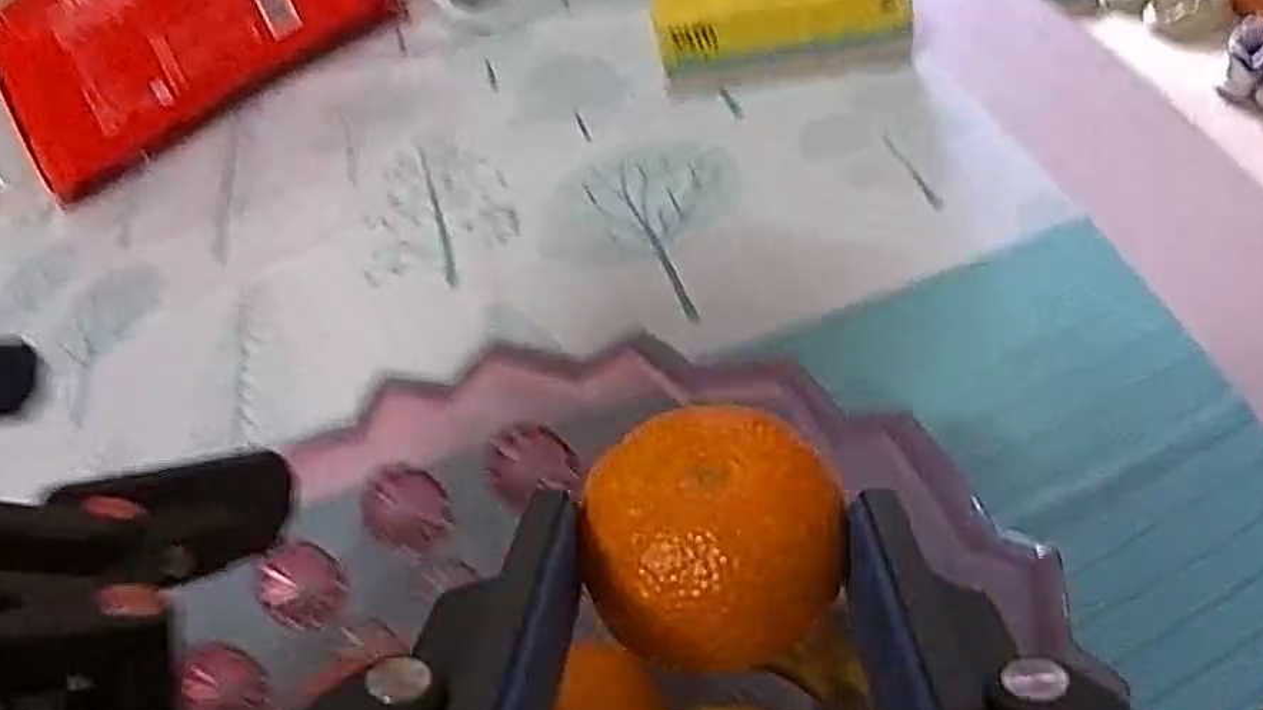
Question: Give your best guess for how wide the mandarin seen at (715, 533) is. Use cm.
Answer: 3.4

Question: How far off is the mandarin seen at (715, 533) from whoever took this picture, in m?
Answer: 0.104

